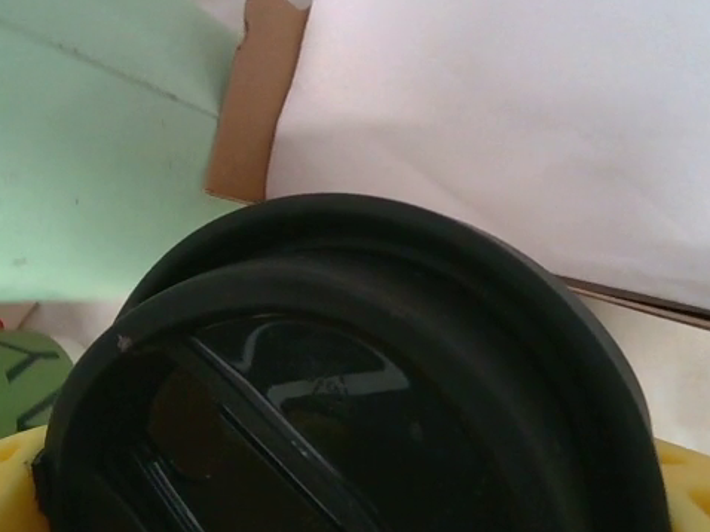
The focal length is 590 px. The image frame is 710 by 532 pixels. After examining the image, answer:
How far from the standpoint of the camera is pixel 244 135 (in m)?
0.17

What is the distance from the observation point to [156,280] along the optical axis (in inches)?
3.32

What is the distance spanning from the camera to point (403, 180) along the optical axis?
0.545 ft

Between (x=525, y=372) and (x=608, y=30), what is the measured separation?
11.1cm

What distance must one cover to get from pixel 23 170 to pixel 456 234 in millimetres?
89

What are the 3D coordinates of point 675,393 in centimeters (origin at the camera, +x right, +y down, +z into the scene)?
(8.6, 3.4, 16.2)

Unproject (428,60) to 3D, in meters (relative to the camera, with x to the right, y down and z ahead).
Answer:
(0.020, -0.058, 0.162)

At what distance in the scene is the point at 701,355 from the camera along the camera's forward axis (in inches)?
6.28

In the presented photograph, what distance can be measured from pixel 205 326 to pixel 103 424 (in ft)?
0.07

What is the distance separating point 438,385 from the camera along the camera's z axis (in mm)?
64

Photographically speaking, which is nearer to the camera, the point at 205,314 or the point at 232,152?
the point at 205,314

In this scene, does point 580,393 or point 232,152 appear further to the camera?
point 232,152

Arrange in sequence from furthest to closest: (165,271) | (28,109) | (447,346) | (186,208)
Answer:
(186,208) > (28,109) > (165,271) > (447,346)

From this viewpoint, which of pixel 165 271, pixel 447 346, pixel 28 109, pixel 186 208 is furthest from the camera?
pixel 186 208

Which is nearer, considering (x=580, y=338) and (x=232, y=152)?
(x=580, y=338)

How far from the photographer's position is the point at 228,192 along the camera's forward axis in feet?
0.55

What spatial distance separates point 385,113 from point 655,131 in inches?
2.74

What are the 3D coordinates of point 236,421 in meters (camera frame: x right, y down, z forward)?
(-0.015, 0.020, 0.075)

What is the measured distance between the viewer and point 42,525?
80 mm

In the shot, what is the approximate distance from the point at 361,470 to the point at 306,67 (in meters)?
0.14

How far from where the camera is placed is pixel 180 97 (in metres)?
0.14

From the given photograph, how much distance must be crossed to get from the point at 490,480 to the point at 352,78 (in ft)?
0.44

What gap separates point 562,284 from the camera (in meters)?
0.07
